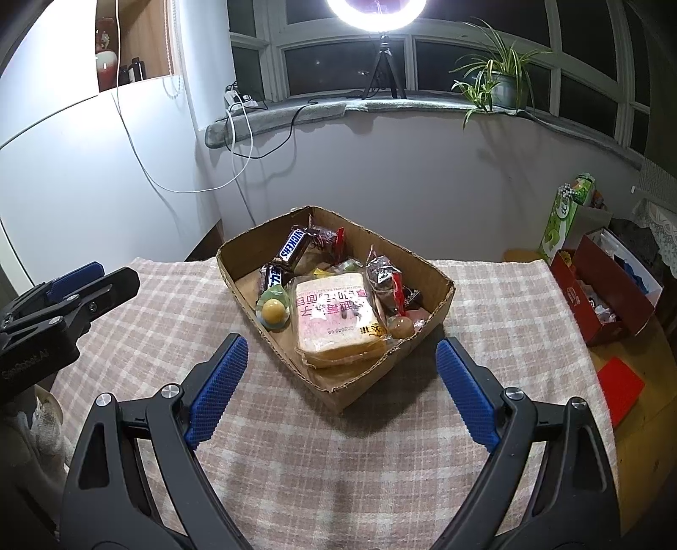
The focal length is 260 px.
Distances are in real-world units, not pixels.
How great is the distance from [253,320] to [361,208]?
0.573 metres

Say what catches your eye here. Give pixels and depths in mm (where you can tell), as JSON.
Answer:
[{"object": "shallow cardboard box", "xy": [370, 379], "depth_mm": 192}, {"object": "green carton", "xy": [567, 220]}, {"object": "yellow-green jelly cup", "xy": [274, 311], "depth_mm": 285}, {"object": "red box", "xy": [609, 292]}, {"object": "potted plant", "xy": [499, 85]}, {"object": "checked cloth", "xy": [339, 457], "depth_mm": 179}]

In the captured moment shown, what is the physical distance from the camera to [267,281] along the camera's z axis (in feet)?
1.033

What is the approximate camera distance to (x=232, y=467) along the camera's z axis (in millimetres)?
169

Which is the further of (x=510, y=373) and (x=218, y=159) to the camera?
(x=218, y=159)

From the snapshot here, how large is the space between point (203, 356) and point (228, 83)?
0.932m

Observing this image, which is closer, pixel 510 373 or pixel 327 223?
pixel 510 373

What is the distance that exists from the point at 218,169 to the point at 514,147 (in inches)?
34.46

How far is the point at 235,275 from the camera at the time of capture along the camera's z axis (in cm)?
35.9

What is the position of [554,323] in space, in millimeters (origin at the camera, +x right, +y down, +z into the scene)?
(277, 72, 246)

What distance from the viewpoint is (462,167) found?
0.614 meters

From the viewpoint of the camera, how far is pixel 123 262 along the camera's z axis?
0.436 meters

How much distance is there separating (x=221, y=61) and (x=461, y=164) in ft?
2.880

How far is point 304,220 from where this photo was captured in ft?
1.308

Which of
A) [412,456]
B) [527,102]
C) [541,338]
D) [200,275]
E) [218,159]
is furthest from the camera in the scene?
[218,159]

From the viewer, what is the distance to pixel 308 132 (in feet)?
2.033

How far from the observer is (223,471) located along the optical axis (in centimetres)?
16.4

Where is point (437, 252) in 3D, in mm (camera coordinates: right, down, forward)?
(311, -47, 796)
